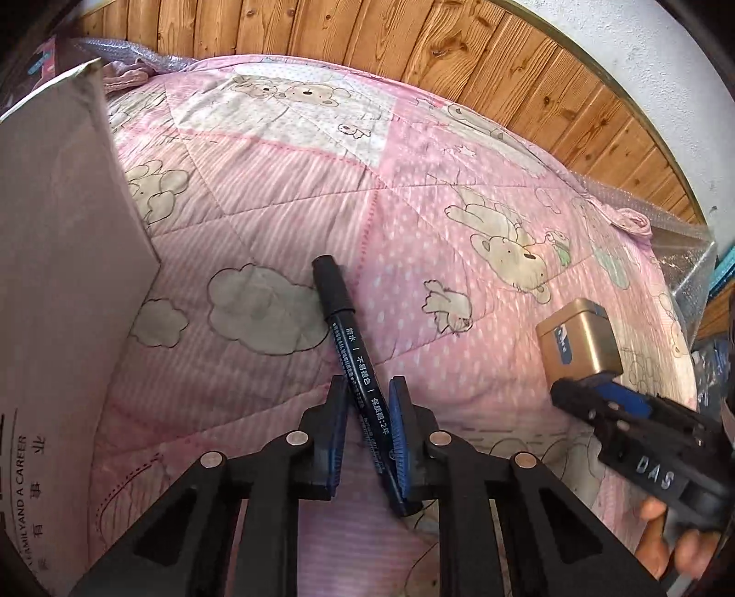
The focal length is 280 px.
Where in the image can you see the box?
[60, 257]

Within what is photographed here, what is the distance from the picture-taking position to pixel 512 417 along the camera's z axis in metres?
0.14

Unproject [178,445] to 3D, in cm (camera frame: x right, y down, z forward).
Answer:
(-8.3, 5.9, 9.4)

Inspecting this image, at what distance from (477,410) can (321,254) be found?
4.87 inches

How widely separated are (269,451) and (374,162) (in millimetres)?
224

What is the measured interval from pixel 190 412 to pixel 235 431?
0.02 m

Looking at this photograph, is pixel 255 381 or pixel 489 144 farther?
pixel 489 144

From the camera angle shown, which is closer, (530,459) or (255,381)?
(530,459)

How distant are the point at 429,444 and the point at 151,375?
124 millimetres

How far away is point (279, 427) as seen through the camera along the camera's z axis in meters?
0.11

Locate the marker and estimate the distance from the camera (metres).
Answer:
(354,363), 0.125 metres

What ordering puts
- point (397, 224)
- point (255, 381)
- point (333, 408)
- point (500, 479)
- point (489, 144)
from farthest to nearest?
point (489, 144), point (397, 224), point (255, 381), point (333, 408), point (500, 479)

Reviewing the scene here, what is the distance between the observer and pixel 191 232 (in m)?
0.14

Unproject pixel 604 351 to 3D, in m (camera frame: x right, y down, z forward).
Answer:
(0.150, 0.026, 0.131)

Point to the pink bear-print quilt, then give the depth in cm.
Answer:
[285, 193], 17.4 cm

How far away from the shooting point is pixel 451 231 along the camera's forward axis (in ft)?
0.65

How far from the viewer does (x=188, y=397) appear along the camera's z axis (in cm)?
10.5

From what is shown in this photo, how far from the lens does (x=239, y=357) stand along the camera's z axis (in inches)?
4.73

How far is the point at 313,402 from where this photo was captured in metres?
0.12

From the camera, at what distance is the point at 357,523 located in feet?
0.33
